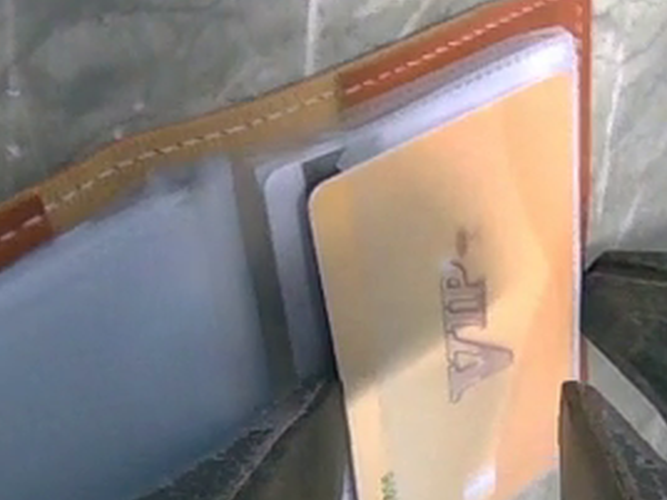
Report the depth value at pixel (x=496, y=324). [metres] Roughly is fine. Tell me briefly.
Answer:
The z-distance from the camera to pixel (x=496, y=324) is 0.17 metres.
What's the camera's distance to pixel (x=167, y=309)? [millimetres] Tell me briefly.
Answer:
From the lens, pixel (x=167, y=309) is about 126 millimetres away.
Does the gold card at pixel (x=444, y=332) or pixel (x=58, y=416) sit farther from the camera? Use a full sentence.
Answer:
Looking at the gold card at pixel (x=444, y=332) and pixel (x=58, y=416), the one further back is the gold card at pixel (x=444, y=332).
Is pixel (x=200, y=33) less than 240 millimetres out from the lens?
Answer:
yes
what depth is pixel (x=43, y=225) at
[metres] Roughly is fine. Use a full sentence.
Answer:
From the viewpoint of this photo, pixel (x=43, y=225) is 0.12 metres away.
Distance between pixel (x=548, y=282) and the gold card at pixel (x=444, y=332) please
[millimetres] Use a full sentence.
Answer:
The straight-line distance between pixel (x=548, y=282) and the gold card at pixel (x=444, y=332) is 25 millimetres.
